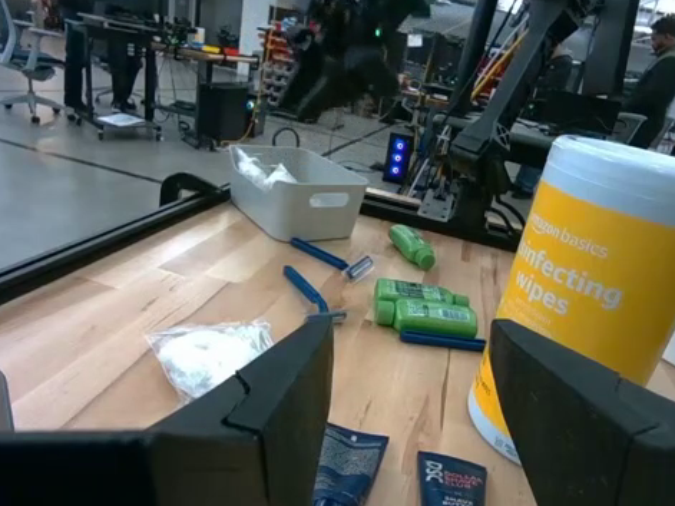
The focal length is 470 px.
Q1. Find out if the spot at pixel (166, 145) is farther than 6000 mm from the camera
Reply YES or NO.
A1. NO

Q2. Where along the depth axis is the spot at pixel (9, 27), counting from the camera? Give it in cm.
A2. 335.0 cm

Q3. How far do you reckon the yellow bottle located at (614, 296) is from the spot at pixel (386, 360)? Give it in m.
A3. 0.174 m

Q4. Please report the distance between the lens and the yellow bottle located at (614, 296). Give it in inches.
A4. 8.6 in

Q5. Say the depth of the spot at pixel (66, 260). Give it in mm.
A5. 384 mm

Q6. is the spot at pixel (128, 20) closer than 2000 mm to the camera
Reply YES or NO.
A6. NO

